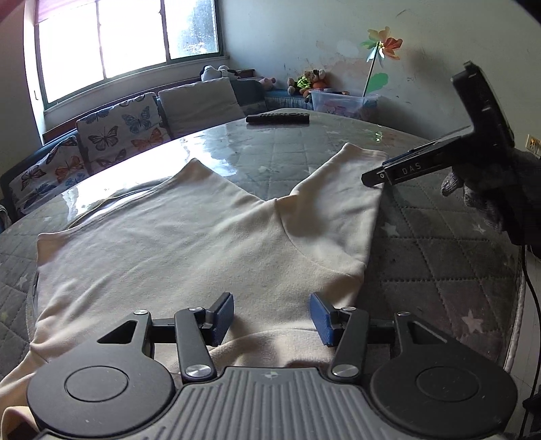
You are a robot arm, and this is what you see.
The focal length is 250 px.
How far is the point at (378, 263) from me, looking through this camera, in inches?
I'd estimate 8.1 inches.

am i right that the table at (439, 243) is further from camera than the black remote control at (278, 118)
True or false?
False.

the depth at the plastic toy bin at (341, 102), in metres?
Roughly 1.435 metres from the viewpoint.

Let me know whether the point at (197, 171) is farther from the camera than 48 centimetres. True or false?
False.

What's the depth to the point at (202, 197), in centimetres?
About 31.8 centimetres.

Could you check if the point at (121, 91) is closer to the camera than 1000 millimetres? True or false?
False.

